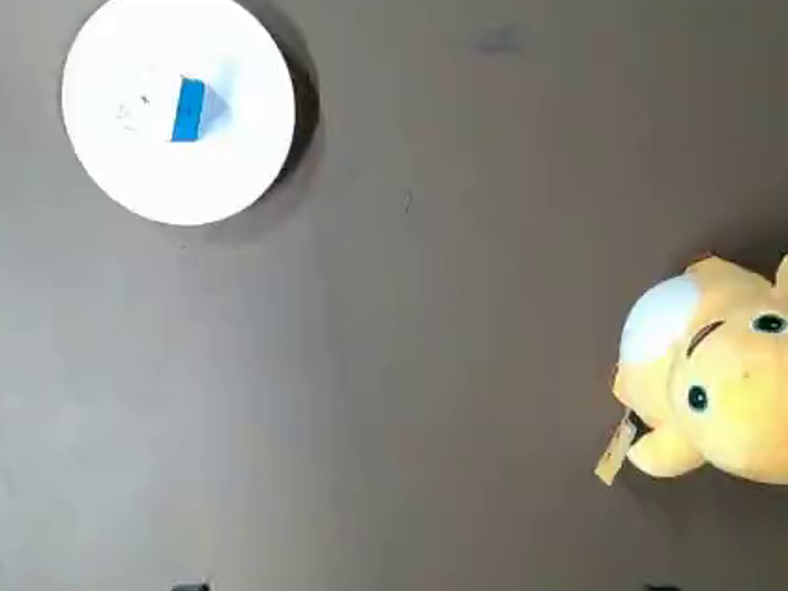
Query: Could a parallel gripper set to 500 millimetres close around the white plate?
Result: Yes
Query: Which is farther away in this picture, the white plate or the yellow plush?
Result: Looks like the white plate.
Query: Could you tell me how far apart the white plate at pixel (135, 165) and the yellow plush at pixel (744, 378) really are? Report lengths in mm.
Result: About 491 millimetres.
